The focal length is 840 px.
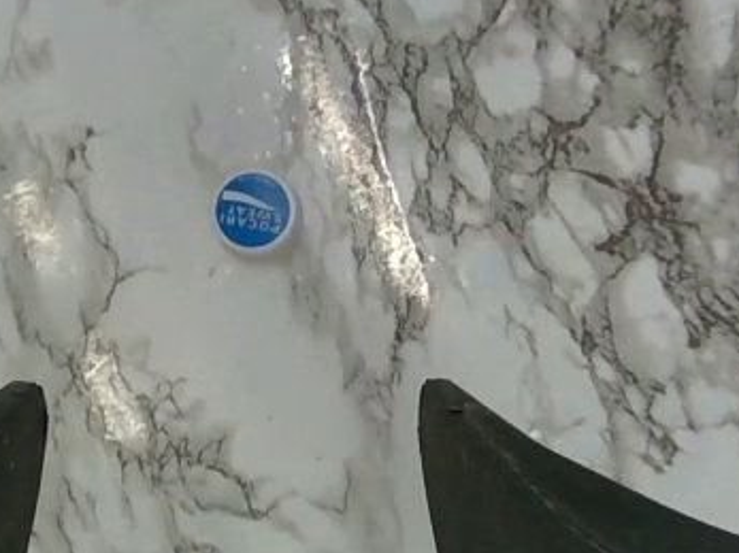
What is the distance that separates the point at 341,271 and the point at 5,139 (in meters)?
0.131

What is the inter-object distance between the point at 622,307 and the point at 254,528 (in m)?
0.143

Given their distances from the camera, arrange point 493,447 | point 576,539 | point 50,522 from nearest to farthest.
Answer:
1. point 576,539
2. point 493,447
3. point 50,522

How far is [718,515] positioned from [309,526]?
13.2 cm

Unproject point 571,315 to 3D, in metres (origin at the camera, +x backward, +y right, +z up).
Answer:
(-0.285, 0.066, -0.013)

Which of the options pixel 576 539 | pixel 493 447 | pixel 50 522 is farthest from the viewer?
pixel 50 522

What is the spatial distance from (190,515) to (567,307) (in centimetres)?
14.5

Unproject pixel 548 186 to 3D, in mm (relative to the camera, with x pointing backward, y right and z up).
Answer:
(-287, 58, 30)

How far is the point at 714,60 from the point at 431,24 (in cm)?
9.3

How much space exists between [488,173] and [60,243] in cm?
15.1

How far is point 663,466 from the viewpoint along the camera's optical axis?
0.925 feet

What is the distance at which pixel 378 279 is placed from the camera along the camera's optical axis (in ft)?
0.938

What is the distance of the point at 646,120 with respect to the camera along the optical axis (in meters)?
0.289

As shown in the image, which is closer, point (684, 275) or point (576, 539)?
point (576, 539)

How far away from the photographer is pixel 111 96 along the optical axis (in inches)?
11.41

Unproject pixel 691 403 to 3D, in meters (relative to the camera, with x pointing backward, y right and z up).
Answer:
(-0.283, 0.103, -0.041)

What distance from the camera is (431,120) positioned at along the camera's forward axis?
289 millimetres

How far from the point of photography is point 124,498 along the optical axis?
28.2 centimetres

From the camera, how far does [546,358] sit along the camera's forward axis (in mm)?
284

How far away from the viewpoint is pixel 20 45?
11.46 inches

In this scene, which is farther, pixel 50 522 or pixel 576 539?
pixel 50 522

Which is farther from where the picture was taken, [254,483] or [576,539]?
[254,483]

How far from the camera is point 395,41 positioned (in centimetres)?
29.0
